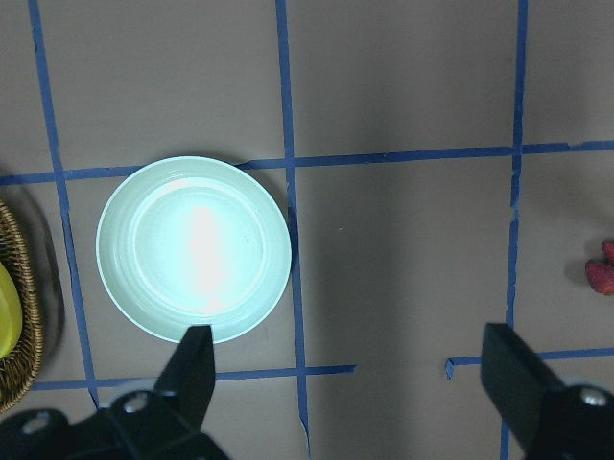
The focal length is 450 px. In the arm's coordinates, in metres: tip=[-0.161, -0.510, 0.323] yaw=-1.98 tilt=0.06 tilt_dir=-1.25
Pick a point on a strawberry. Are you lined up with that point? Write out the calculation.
Strawberry: pixel (600, 273)
Where the gripper would land: (318, 214)
Gap right in the image: about 0.301 m
Gap up in the image: about -0.067 m
Image right, in the arm's axes = (cos(yaw), sin(yaw)) = (cos(-1.98), sin(-1.98)) = (-0.398, -0.917)
Image up, in the arm's axes = (-sin(yaw), cos(yaw)) = (0.917, -0.398)
Move = gap right * image right + gap up * image up = 0.301 * (-0.398, -0.917) + (-0.067) * (0.917, -0.398) = (-0.181, -0.249) m
New position = tip + move = (-0.161, -0.510) + (-0.181, -0.249) = (-0.342, -0.759) m
Distance to move = sqrt((-0.181)^2 + (-0.249)^2) = 0.308 m
Lined up (within 0.02 m)? 0.308 >= 0.02, so no
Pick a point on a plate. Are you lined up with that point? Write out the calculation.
Plate: pixel (193, 240)
Where the gripper would land: (318, 214)
Gap right in the image: about -0.133 m
Gap up in the image: about -0.024 m
Image right, in the arm's axes = (cos(yaw), sin(yaw)) = (cos(-1.98), sin(-1.98)) = (-0.398, -0.917)
Image up, in the arm's axes = (-sin(yaw), cos(yaw)) = (0.917, -0.398)
Move = gap right * image right + gap up * image up = -0.133 * (-0.398, -0.917) + (-0.024) * (0.917, -0.398) = (0.031, 0.132) m
New position = tip + move = (-0.161, -0.510) + (0.031, 0.132) = (-0.130, -0.378) m
Distance to move = sqrt(0.031^2 + 0.132^2) = 0.136 m
Lined up (within 0.02 m)? 0.136 >= 0.02, so no
